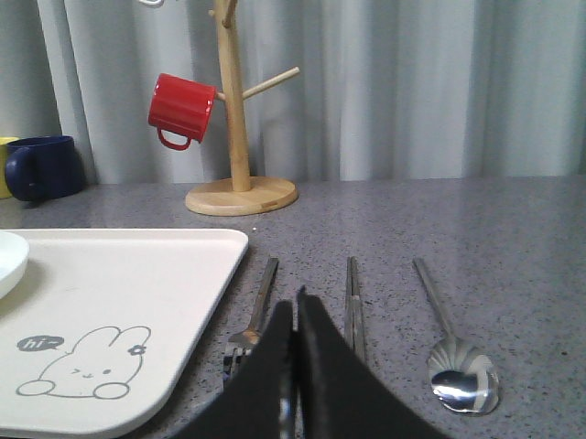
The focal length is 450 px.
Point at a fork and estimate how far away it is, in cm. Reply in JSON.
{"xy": [241, 343], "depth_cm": 26.5}
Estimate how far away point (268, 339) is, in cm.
9.1
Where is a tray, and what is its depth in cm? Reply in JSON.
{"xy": [106, 315], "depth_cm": 33.9}
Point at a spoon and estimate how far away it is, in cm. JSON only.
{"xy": [462, 374], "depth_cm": 24.9}
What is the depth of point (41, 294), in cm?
37.4
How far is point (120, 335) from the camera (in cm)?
31.3
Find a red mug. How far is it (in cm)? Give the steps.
Pixel: (181, 102)
Endpoints: (150, 106), (208, 121)
Size in pixels = sqrt((208 - 150)**2 + (121 - 106)**2) = 60 px
Real size ~ 6.7 cm
Depth = focal length * real size / size in pixels = 450 * 6.7 / 60 = 50.2 cm
